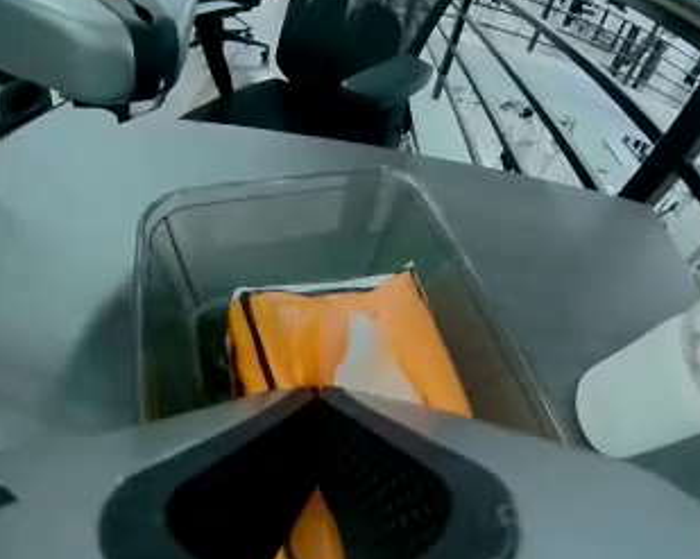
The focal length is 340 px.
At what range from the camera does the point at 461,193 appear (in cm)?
32.0

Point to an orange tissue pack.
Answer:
(331,336)

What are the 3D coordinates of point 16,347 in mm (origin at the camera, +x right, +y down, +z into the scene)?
(-218, 54, 170)

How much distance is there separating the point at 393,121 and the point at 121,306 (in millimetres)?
591

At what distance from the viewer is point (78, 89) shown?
63 millimetres

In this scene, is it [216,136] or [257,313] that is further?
[216,136]

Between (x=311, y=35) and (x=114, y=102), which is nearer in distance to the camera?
(x=114, y=102)

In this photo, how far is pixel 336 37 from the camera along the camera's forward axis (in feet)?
2.558

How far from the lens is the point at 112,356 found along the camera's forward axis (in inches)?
7.34

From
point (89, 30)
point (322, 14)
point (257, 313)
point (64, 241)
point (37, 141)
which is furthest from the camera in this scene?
point (322, 14)

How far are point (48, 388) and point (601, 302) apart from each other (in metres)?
0.425

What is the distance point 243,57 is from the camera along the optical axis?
6.465 ft

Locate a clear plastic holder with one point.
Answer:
[171,268]

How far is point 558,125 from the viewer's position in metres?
0.738

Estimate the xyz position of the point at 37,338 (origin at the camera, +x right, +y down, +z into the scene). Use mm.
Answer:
(-205, 47, 178)

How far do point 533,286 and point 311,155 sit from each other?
233 mm

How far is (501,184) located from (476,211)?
0.206ft

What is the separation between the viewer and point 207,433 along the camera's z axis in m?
0.081

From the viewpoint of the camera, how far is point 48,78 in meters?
0.062
